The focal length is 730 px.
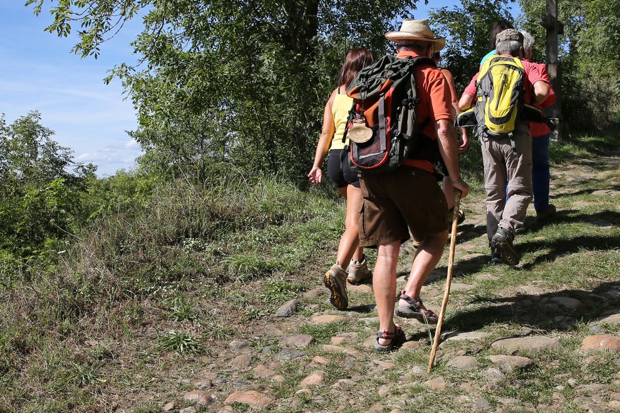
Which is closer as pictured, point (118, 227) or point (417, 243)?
point (417, 243)

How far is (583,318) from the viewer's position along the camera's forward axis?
5.16 meters

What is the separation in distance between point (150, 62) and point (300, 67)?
2260 millimetres

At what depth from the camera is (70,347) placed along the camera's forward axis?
17.2ft

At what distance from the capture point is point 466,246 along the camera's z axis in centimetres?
756

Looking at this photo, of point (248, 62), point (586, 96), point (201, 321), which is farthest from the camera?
point (586, 96)

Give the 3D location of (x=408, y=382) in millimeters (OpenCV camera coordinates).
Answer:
(606, 1084, 4438)

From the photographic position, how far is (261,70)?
34.4 feet

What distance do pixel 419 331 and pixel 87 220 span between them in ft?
21.5

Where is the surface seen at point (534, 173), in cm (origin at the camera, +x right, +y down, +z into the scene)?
(242, -36, 777)

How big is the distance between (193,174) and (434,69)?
5417 millimetres

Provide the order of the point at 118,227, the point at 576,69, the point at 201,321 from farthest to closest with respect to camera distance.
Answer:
the point at 576,69, the point at 118,227, the point at 201,321

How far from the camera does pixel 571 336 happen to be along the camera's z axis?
15.9ft

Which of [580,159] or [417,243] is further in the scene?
[580,159]

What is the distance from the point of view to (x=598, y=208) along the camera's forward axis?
27.8ft

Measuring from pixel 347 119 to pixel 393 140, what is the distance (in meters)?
0.94

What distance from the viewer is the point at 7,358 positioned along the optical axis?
16.5 feet

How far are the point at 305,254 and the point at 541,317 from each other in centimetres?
274

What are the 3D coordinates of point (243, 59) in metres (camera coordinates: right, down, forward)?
(-0.93, -2.09, 10.43)

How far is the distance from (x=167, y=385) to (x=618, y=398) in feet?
9.19

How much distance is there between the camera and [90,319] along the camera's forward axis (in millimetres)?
5701

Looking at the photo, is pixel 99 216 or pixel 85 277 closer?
pixel 85 277

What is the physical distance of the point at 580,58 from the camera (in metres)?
34.5
